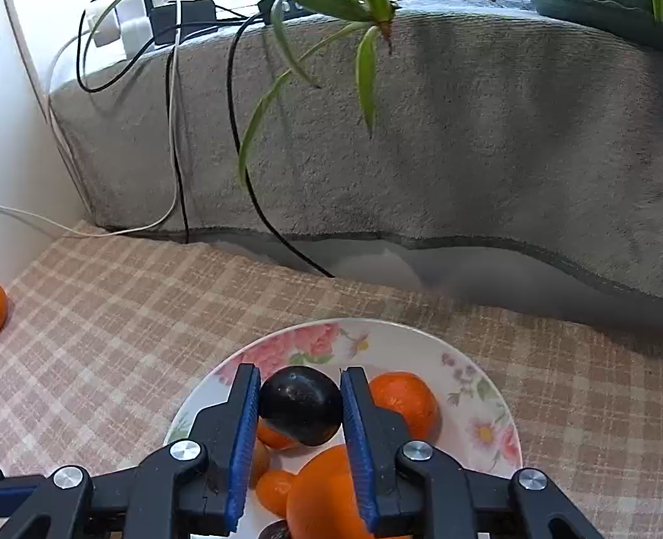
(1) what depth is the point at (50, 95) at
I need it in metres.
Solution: About 0.353 metres.
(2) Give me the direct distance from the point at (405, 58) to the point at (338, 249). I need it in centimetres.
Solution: About 16.8 centimetres.
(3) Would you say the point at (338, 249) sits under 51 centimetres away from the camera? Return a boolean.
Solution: True
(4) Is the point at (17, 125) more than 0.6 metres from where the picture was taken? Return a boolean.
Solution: False
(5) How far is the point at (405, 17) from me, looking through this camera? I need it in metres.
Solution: About 0.185 metres.
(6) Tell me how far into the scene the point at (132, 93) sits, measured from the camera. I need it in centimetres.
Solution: About 29.7 centimetres.
